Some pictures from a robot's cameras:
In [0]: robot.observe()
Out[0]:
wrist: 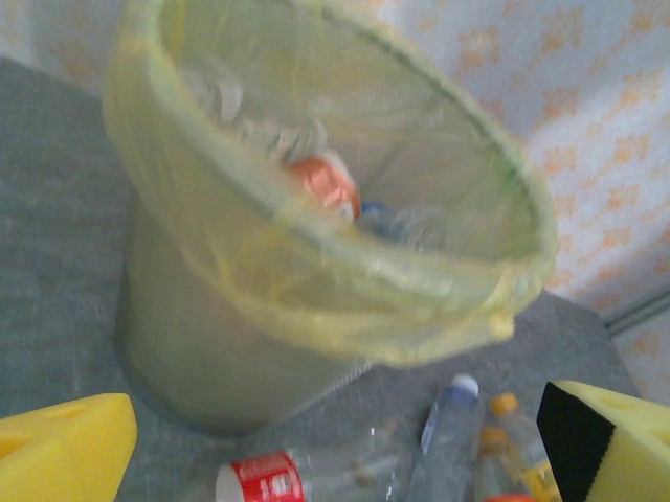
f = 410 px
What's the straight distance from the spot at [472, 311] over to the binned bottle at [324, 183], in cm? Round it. ~15 centimeters
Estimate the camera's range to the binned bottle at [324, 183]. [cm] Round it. ~28 centimeters
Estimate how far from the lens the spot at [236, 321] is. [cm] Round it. ~21 centimeters
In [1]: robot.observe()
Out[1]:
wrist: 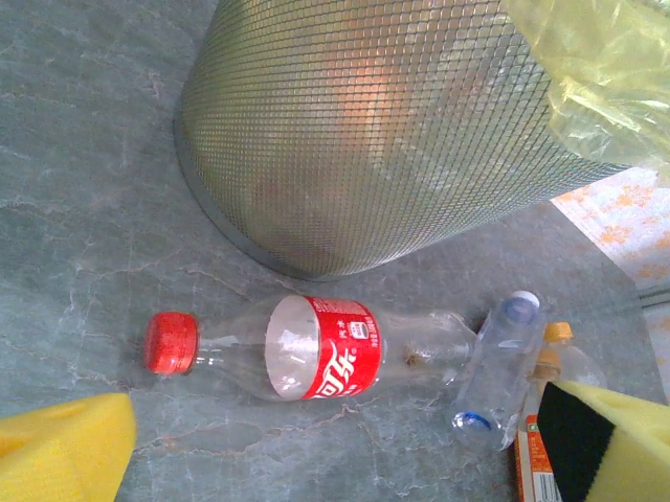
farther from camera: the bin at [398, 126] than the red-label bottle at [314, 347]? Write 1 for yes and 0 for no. 0
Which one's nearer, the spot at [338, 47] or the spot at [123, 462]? The spot at [123, 462]
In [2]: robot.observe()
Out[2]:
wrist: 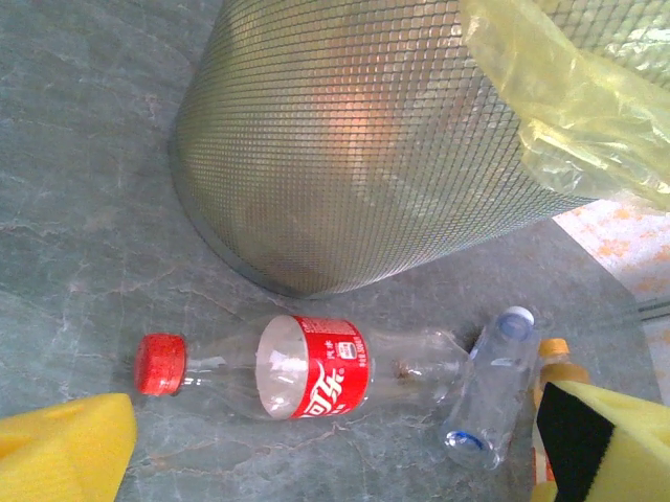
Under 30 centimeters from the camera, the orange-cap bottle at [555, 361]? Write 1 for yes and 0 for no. 0
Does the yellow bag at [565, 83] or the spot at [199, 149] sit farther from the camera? The spot at [199, 149]
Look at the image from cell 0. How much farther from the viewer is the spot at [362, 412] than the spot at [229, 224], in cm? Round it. ~29 centimeters
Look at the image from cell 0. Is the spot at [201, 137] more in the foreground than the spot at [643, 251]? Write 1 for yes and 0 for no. 1
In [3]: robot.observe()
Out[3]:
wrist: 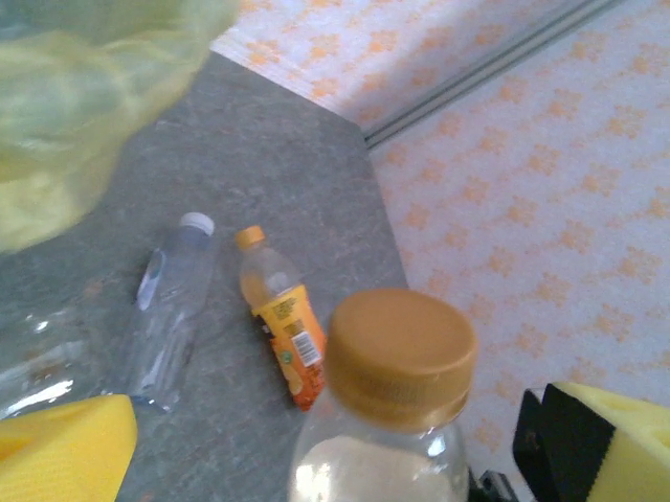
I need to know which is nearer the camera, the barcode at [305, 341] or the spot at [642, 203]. The barcode at [305, 341]
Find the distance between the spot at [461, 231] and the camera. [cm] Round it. ~78 centimeters
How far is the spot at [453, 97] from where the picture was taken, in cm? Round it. ~78 centimeters
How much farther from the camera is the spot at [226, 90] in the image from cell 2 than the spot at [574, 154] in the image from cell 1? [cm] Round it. 7 centimeters
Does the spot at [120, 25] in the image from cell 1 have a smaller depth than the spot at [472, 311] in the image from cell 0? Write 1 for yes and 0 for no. 0
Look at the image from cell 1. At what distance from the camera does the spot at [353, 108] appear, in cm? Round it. ~17 centimeters
